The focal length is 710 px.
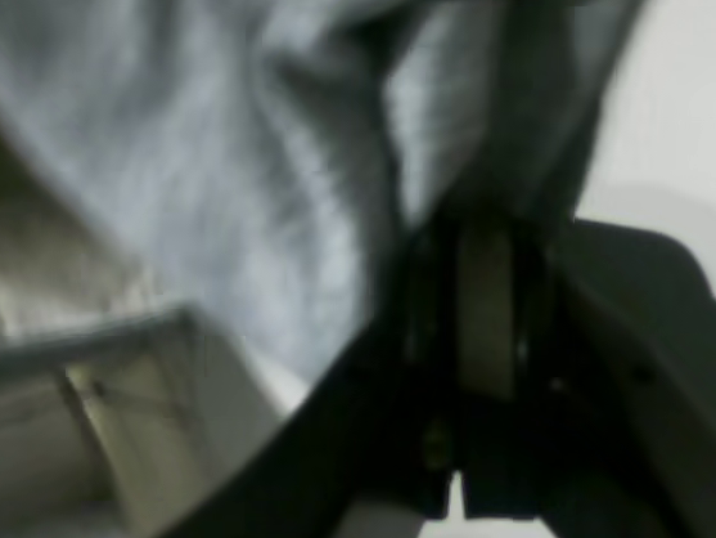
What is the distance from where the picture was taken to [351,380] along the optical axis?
87mm

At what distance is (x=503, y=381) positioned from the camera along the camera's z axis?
9.1cm

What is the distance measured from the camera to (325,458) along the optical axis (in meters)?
0.073

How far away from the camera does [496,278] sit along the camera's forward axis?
9.5cm

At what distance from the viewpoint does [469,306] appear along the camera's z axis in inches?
3.70

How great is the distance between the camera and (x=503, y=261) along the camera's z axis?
0.097 meters
